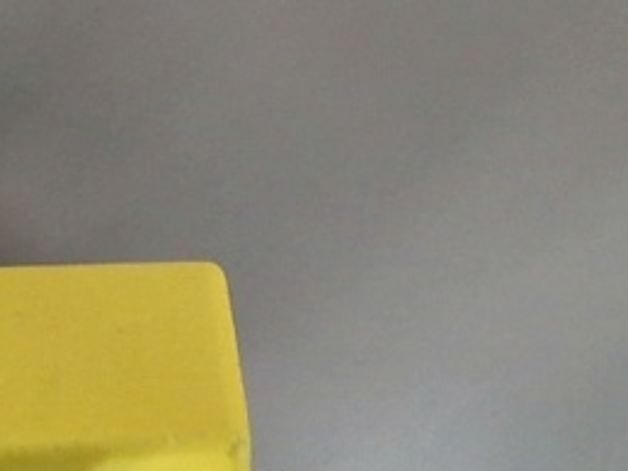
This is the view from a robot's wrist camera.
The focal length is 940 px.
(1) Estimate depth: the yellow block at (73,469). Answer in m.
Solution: I'd say 0.126 metres.
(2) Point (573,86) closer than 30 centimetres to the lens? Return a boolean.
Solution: false
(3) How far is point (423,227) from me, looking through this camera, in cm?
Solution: Roughly 43.3 centimetres from the viewpoint.
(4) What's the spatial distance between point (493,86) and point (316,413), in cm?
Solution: That's roughly 19.5 centimetres.
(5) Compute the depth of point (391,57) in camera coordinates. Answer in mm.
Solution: 379 millimetres or so.
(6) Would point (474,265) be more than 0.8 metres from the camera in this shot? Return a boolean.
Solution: false
